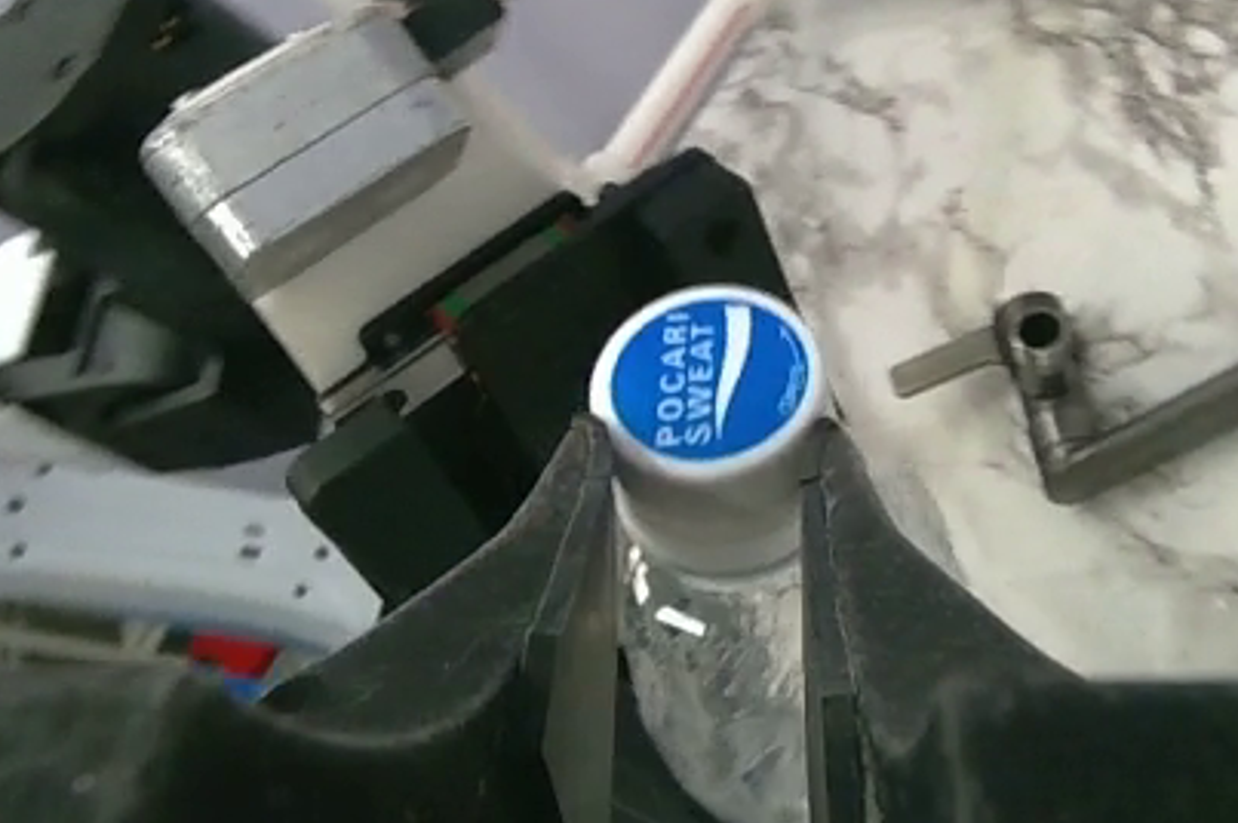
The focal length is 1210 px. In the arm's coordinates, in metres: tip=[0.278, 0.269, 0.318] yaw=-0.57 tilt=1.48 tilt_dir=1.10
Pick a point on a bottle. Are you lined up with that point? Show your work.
Bottle: pixel (708, 391)
Where the gripper would land if lowered straight down: (727, 458)
Error right in the picture ≈ 0.002 m
Error up in the picture ≈ 0.006 m
Picture right, in the arm's axes = (cos(yaw), sin(yaw)) = (cos(-0.57), sin(-0.57)) = (0.842, -0.540)
Picture up, in the arm's axes = (-sin(yaw), cos(yaw)) = (0.540, 0.842)
Move = error right × picture right + error up × picture up = 0.002 × (0.842, -0.540) + 0.006 × (0.540, 0.842) = (0.005, 0.004) m
Goal = tip + move = (0.278, 0.269) + (0.005, 0.004) = (0.283, 0.273) m
Distance to move = √(0.005² + 0.004²) = 0.006 m
Lined up (within 0.02 m)? 0.006 < 0.02, so yes
